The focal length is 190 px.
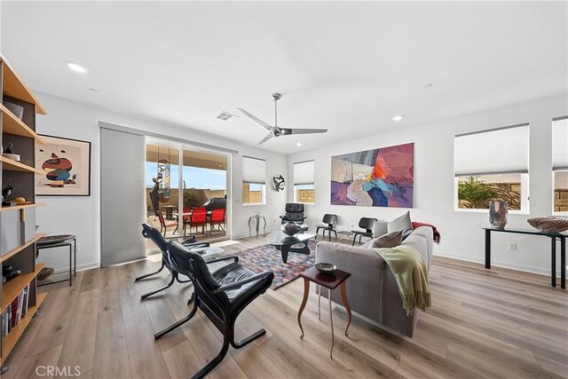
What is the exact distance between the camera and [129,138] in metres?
3.65

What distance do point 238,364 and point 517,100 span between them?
5.20m

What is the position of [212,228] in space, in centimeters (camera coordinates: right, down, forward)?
(-208, 113, 560)

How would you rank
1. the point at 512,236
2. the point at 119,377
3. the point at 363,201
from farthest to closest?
1. the point at 363,201
2. the point at 512,236
3. the point at 119,377

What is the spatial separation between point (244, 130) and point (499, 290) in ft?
16.5

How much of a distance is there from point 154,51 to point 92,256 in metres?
3.44

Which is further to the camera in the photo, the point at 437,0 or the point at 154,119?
the point at 154,119

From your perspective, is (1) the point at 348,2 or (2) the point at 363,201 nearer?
(1) the point at 348,2

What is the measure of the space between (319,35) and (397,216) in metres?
4.11

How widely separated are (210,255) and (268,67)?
2505 millimetres

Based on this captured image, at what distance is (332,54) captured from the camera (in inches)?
82.4

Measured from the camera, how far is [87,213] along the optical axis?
325 centimetres

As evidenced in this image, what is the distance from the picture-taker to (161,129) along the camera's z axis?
4.06 metres

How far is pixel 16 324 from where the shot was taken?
5.54ft

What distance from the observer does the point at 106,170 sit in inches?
134

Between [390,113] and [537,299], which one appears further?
[390,113]

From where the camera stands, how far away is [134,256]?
367 centimetres

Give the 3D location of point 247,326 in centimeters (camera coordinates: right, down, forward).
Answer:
(-36, 135, 191)

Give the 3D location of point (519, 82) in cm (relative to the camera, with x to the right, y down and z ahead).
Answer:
(315, -143, 258)

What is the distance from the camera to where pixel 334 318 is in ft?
6.63

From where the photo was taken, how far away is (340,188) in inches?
219

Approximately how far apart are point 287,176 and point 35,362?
20.4 ft

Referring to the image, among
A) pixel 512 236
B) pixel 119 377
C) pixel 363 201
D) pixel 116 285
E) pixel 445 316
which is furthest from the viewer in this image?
pixel 363 201
